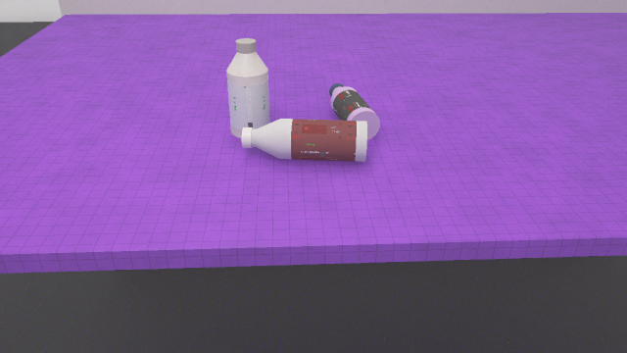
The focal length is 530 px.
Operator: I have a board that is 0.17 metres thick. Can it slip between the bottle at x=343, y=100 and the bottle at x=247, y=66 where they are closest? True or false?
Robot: False
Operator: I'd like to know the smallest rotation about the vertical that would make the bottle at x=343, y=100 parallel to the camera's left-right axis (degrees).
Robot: 77
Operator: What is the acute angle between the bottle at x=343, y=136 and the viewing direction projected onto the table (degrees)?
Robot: 87
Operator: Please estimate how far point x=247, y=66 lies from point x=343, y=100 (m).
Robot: 0.17
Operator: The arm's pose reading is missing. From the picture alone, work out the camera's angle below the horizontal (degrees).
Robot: 30
